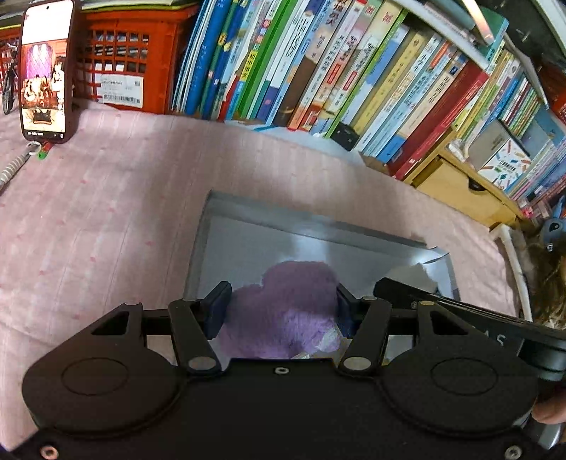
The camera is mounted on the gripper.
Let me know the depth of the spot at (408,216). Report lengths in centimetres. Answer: roughly 35.1cm
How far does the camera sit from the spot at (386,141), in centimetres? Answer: roughly 38.6cm
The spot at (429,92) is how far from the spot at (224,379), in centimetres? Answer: roughly 40.0cm
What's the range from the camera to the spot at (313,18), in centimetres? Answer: roughly 22.5cm
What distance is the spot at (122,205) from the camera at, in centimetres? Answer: roughly 20.4cm
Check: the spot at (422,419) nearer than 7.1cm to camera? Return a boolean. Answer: true
